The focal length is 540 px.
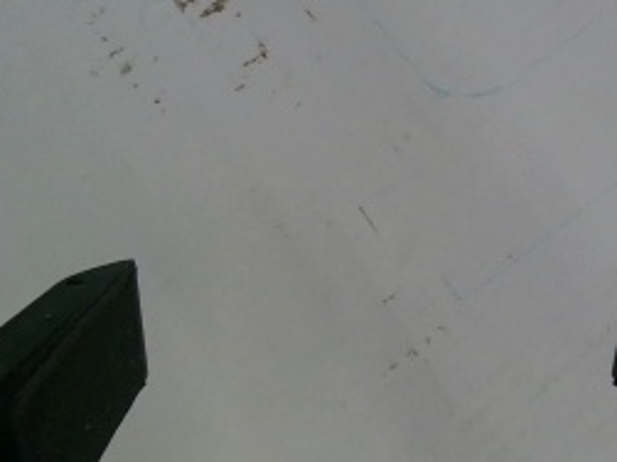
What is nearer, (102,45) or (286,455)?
(286,455)

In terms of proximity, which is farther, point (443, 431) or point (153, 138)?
point (153, 138)

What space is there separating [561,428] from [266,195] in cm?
17.9

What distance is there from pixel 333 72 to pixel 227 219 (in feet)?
0.295

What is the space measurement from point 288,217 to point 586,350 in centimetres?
15.6

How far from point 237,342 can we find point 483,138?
15.5cm

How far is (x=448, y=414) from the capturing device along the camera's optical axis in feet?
0.805

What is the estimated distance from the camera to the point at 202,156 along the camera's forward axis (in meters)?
0.263

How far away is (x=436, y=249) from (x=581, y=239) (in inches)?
2.82

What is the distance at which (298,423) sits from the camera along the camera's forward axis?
24.6cm

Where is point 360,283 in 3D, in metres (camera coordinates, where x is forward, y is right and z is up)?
(0.254, 0.025, -0.025)

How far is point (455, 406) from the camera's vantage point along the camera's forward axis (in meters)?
0.246

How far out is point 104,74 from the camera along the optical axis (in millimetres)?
270

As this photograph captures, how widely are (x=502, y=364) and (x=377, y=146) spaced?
121 millimetres

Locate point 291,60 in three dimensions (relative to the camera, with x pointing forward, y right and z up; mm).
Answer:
(269, -8, 85)

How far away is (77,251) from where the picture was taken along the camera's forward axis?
0.258 metres

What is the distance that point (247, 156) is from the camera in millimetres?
263

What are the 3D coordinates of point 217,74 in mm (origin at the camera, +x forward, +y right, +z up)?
(269, -44, 77)

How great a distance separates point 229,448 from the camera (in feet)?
0.803

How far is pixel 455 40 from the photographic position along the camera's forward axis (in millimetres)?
270
